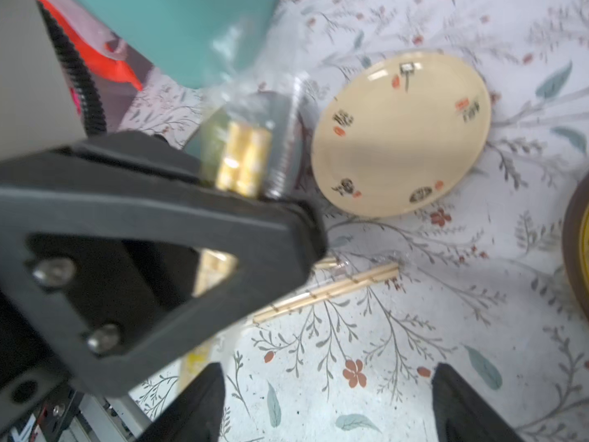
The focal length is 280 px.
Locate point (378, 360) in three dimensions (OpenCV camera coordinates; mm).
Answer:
(60, 92, 187)

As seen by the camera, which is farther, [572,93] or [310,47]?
[310,47]

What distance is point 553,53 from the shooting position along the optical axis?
18.9 cm

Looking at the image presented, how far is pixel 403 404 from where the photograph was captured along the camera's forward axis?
169 mm

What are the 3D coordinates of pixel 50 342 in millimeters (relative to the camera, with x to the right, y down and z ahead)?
(-63, 30, 80)

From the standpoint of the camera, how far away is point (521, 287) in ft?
0.505

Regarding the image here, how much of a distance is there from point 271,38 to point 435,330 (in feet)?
1.407

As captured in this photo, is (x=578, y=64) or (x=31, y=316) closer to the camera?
(x=31, y=316)

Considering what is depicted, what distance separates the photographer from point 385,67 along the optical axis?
25.8 centimetres

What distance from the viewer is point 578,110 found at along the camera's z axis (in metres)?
0.167

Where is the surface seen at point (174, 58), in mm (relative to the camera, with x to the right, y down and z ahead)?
(-168, -218, 426)

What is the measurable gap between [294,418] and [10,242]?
7.98 inches

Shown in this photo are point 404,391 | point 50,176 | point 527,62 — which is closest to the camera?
point 50,176

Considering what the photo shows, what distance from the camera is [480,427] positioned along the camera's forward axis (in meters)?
0.062

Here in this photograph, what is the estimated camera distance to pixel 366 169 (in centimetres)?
24.5

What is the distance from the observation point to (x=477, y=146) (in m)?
0.184

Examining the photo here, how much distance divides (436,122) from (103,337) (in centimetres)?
24.7

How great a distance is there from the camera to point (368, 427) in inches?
6.96

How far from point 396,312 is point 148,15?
42.0cm

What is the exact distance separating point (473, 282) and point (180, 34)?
1.398 feet

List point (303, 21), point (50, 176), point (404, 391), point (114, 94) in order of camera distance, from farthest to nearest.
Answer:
point (114, 94), point (303, 21), point (404, 391), point (50, 176)

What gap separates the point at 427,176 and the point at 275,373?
194mm
